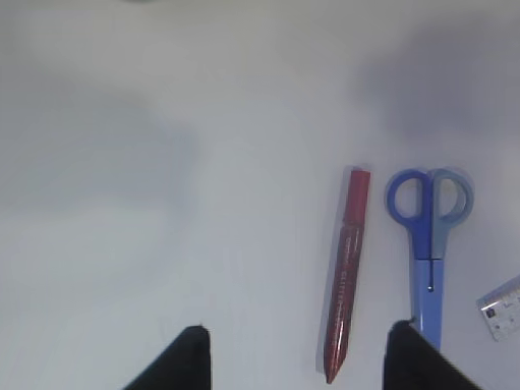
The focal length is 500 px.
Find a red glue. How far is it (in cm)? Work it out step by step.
Pixel: (344, 270)
Edge pixels: (330, 382), (360, 170)
Size in the image = sqrt((360 - 330)^2 + (382 - 170)^2) = 214 px
Actual size: about 12.9 cm
Distance = focal length * actual size / size in the image = 500 * 12.9 / 214 = 30.1 cm
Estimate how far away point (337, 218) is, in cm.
31.2
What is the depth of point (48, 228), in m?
0.29
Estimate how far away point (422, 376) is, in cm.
9.2
